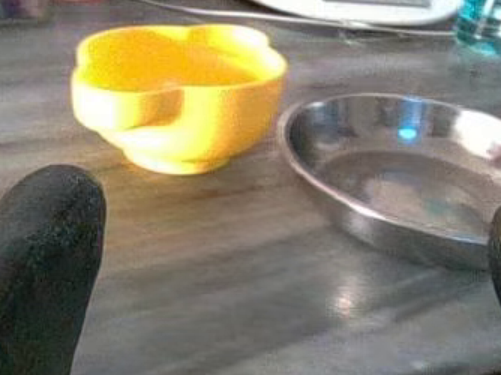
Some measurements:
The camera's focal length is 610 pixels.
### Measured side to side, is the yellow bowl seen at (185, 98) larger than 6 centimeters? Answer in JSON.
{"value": true}

